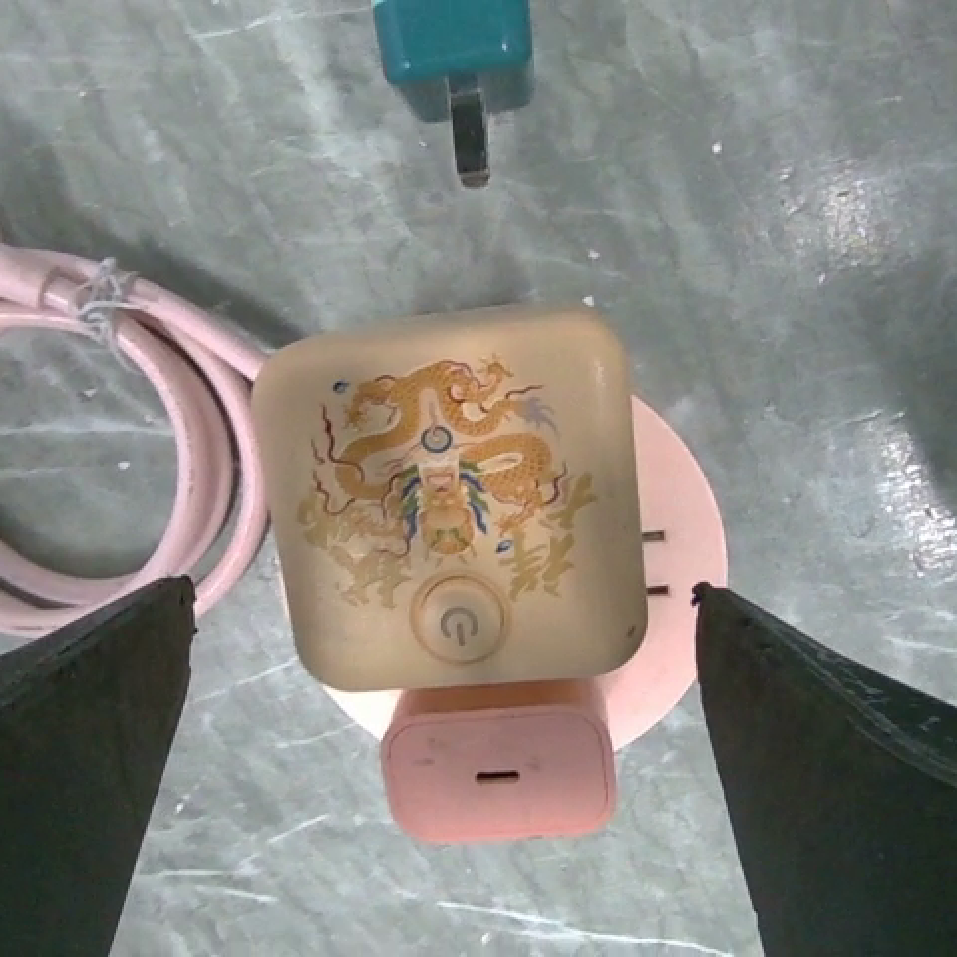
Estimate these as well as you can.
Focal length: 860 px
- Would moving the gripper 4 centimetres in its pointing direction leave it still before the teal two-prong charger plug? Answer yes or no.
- yes
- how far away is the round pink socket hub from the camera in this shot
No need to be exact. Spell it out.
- nineteen centimetres
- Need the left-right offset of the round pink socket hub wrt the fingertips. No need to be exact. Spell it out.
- right four centimetres
